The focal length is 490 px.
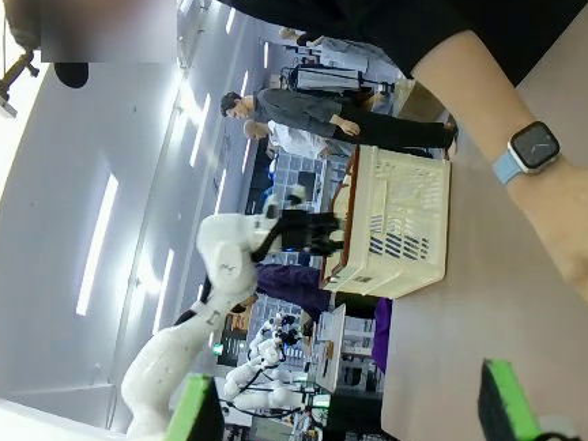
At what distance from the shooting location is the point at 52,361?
2712 mm

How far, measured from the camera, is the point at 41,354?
2.575 m

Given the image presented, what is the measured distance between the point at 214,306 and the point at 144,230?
318.8cm

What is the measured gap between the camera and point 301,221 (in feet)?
3.393

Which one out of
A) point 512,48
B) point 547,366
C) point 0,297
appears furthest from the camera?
point 0,297

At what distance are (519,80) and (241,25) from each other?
495.1cm

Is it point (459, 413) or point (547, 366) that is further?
point (459, 413)

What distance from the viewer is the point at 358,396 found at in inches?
111.56

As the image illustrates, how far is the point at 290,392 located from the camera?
9.687 ft

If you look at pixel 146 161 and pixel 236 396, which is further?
pixel 146 161

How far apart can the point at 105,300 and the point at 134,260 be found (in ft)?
1.749

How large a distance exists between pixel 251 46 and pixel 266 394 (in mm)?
3934

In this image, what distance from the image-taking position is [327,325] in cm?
320.4

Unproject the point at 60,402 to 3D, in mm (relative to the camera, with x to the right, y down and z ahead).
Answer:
(-1541, 1188, 2822)

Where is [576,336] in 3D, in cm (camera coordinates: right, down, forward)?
(30.2, 12.6, 45.6)

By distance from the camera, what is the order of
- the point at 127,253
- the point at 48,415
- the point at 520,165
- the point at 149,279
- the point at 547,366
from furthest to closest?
1. the point at 149,279
2. the point at 127,253
3. the point at 48,415
4. the point at 547,366
5. the point at 520,165

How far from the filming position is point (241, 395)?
2.974 metres

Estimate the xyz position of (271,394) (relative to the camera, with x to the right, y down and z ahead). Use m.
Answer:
(-0.146, 1.091, 2.955)

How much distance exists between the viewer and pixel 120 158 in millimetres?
3355

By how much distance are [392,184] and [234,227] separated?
1.138ft

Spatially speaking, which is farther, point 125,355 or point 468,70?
point 125,355

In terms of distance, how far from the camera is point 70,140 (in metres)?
2.632

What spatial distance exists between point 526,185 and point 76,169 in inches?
111.92
